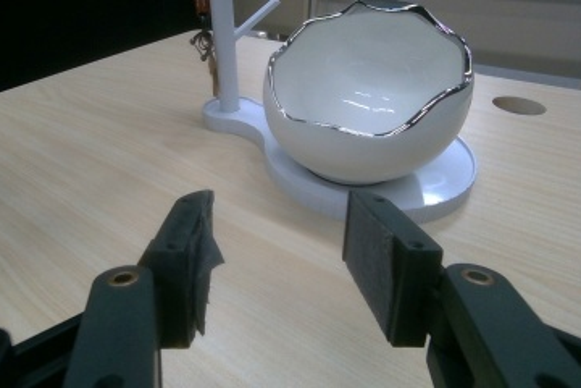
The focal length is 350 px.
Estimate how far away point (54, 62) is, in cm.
62.5
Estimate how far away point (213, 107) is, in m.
0.353
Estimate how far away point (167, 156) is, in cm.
31.0
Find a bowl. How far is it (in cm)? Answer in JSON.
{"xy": [368, 84], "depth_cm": 27.3}
